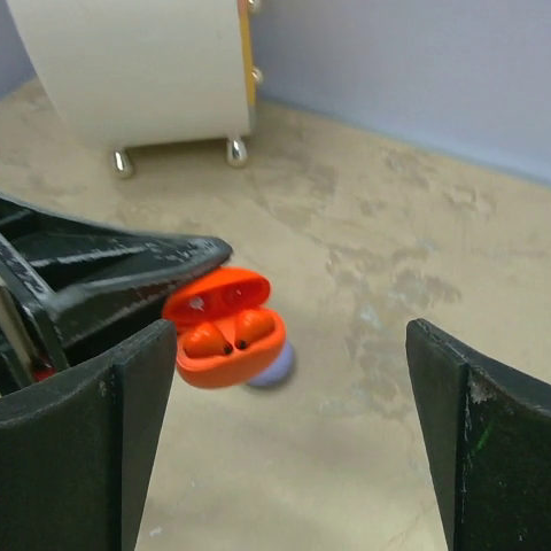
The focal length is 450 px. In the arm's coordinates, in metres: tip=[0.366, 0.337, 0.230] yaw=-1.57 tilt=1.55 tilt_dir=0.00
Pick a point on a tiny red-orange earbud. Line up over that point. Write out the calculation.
Tiny red-orange earbud: at (255, 324)
Going straight down, the gripper lands at: (292, 487)
Gap right in the image ≈ -0.015 m
Gap up in the image ≈ 0.022 m
Image right, in the arm's axes = (cos(yaw), sin(yaw)) = (cos(-1.57), sin(-1.57)) = (0.001, -1.000)
Image up, in the arm's axes = (-sin(yaw), cos(yaw)) = (1.000, 0.001)
Move = gap right × image right + gap up × image up = -0.015 × (0.001, -1.000) + 0.022 × (1.000, 0.001) = (0.022, 0.015) m
Target = tip + move = (0.366, 0.337) + (0.022, 0.015) = (0.388, 0.352) m
Distance to move = √(0.022² + 0.015²) = 0.027 m
Lined up before the move (within 0.02 m)? 0.027 ≥ 0.02, so no
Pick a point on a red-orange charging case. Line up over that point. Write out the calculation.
Red-orange charging case: at (214, 299)
Going straight down, the gripper lands at: (292, 487)
Gap right in the image ≈ -0.033 m
Gap up in the image ≈ 0.032 m
Image right, in the arm's axes = (cos(yaw), sin(yaw)) = (cos(-1.57), sin(-1.57)) = (0.001, -1.000)
Image up, in the arm's axes = (-sin(yaw), cos(yaw)) = (1.000, 0.001)
Move = gap right × image right + gap up × image up = -0.033 × (0.001, -1.000) + 0.032 × (1.000, 0.001) = (0.032, 0.033) m
Target = tip + move = (0.366, 0.337) + (0.032, 0.033) = (0.398, 0.370) m
Distance to move = √(0.032² + 0.033²) = 0.046 m
Lined up before the move (within 0.02 m)? 0.046 ≥ 0.02, so no
